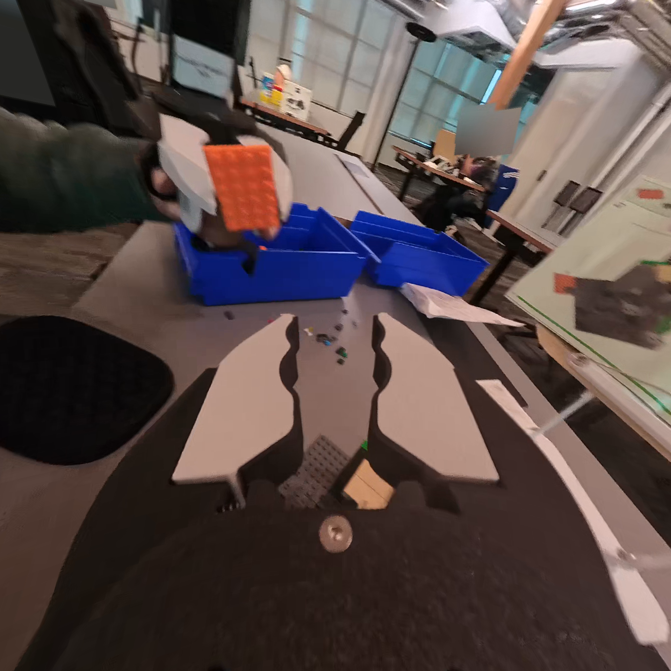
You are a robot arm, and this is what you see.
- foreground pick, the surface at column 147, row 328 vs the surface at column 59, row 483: The surface at column 59, row 483.
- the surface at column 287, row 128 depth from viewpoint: 2.543 metres.
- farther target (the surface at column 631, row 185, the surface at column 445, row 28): The surface at column 445, row 28.
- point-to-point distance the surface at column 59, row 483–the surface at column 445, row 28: 7.367 metres.
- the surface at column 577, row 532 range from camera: 0.053 metres.
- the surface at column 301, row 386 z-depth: 0.370 metres.
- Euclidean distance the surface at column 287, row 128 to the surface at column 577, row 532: 3.175 metres.
